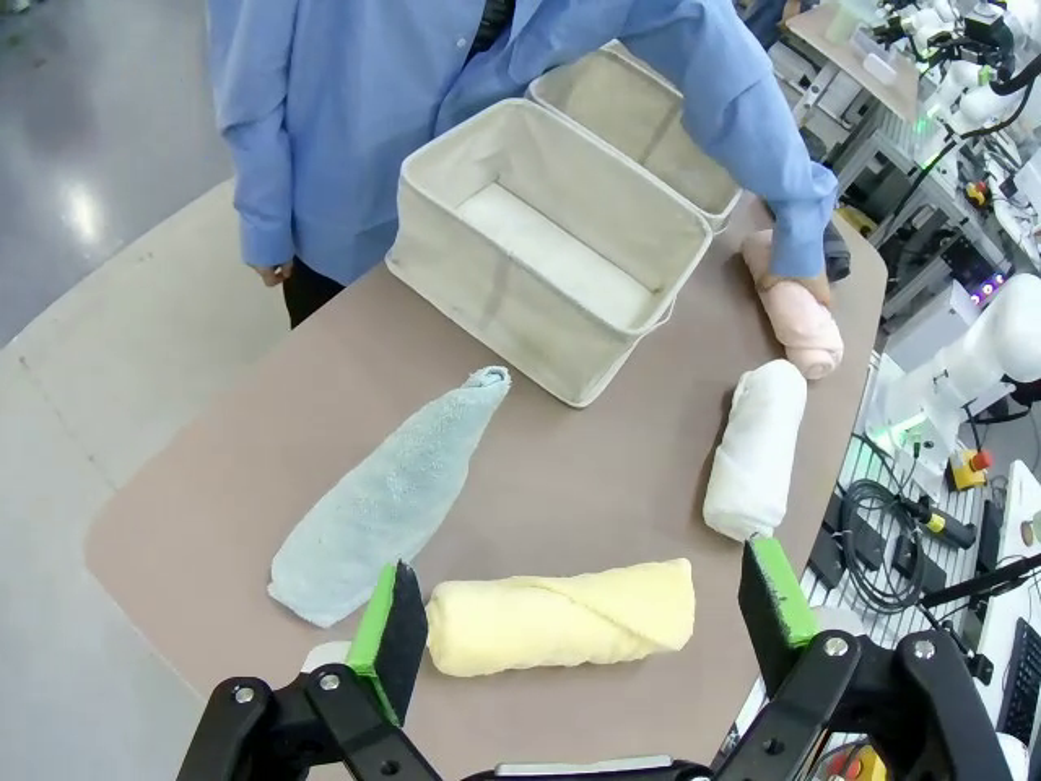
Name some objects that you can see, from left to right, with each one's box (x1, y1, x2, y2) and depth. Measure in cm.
1. light blue rolled towel: [268, 368, 511, 628]; 40.8 cm
2. beige fabric storage basket: [387, 99, 711, 407]; 70.5 cm
3. yellow rolled towel: [426, 560, 695, 677]; 45.2 cm
4. beige fabric storage basket: [529, 42, 742, 233]; 78.3 cm
5. white rolled towel: [703, 360, 807, 542]; 56.7 cm
6. coiled black cable: [839, 478, 926, 615]; 87.5 cm
7. clear plastic container: [851, 24, 898, 65]; 178.0 cm

